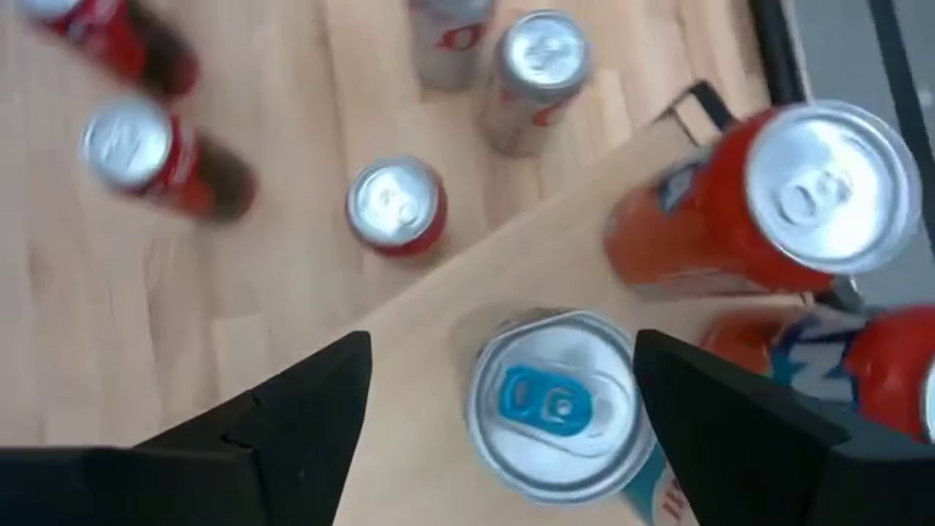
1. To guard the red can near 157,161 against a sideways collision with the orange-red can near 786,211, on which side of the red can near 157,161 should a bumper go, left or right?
Right
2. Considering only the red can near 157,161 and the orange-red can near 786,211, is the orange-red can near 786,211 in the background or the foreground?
The foreground
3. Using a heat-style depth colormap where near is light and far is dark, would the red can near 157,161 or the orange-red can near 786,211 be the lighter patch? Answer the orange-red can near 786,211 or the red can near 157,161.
The orange-red can
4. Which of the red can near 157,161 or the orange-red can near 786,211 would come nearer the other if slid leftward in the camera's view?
The orange-red can
